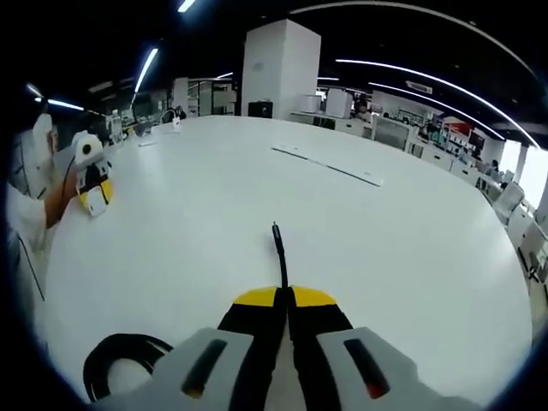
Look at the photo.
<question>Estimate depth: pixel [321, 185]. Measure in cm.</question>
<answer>Estimated at 30.3 centimetres.</answer>
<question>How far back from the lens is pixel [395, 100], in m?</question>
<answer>The depth is 4.187 metres.</answer>
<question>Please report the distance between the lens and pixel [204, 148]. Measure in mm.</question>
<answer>Close to 474 millimetres.</answer>
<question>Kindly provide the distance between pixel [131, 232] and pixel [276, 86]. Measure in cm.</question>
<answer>About 301.4 centimetres.</answer>
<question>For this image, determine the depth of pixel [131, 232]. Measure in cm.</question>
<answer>16.6 centimetres, roughly.</answer>
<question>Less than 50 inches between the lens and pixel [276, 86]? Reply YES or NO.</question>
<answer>NO.</answer>
